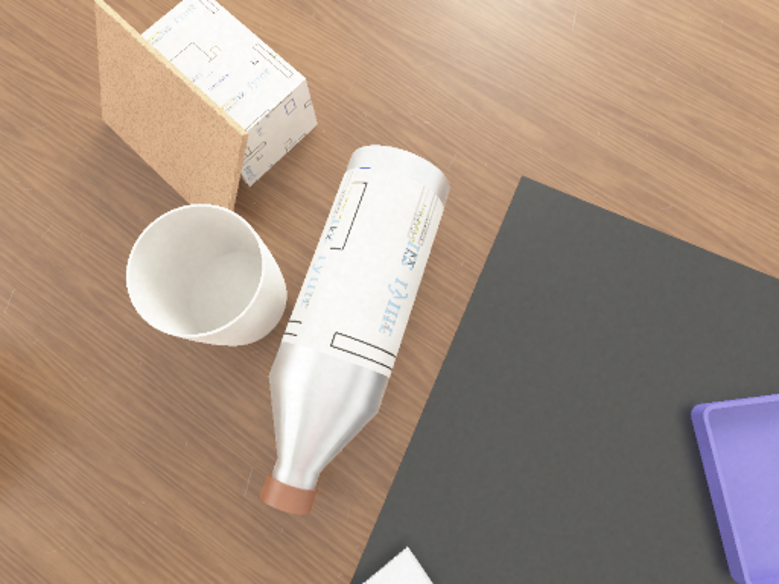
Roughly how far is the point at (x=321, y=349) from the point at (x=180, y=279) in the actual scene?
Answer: 12 cm
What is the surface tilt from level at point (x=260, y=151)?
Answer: 90 deg
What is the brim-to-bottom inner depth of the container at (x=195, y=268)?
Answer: 7 cm
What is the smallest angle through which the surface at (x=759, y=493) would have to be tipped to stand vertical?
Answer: 90 deg
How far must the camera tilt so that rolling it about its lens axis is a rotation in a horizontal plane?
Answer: 13 deg
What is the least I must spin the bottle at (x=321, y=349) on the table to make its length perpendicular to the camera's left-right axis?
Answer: 18 deg
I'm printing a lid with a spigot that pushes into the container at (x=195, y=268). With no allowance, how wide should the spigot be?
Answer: 7 cm
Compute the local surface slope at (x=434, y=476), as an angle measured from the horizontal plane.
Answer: 0 deg
